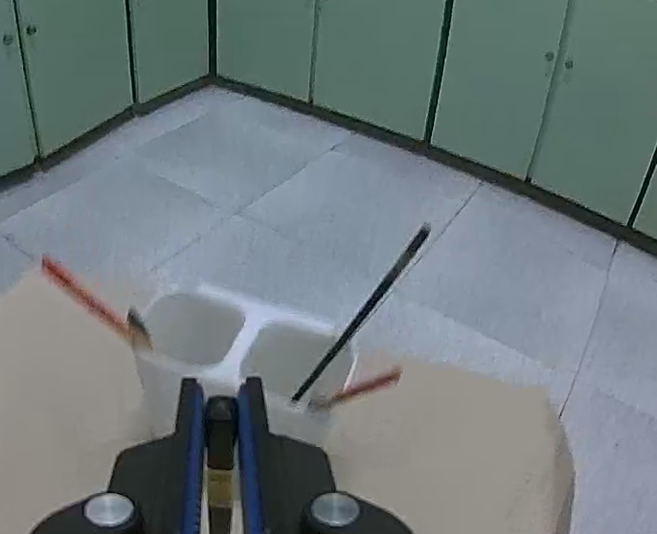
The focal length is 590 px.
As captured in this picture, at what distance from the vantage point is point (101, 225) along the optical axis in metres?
1.516

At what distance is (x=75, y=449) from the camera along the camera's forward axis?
440mm

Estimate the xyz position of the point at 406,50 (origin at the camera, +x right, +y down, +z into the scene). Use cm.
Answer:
(27.1, -69.4, 181.4)

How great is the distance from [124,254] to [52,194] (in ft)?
1.294

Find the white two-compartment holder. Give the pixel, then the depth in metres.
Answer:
(208, 342), 0.429 metres

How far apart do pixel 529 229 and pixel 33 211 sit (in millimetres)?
1467

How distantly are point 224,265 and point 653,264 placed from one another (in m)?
1.312

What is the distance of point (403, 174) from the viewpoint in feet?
6.186

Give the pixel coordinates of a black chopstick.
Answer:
[216, 516]

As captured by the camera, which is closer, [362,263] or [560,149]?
[362,263]

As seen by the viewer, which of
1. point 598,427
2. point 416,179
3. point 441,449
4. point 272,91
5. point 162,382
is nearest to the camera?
point 162,382

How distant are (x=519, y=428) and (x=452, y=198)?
1358 mm

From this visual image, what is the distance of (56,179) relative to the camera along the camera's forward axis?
166.9 cm

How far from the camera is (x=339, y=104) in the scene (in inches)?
81.28

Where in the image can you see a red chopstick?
(362, 387)

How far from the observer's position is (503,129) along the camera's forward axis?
1.780m

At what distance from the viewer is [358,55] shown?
190.7cm

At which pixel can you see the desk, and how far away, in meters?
(25, 393), 0.473 meters

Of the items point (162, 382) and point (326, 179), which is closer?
point (162, 382)

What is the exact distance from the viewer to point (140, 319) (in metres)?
0.398

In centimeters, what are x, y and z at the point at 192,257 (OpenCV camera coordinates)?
(-33.9, -2.3, 145.6)
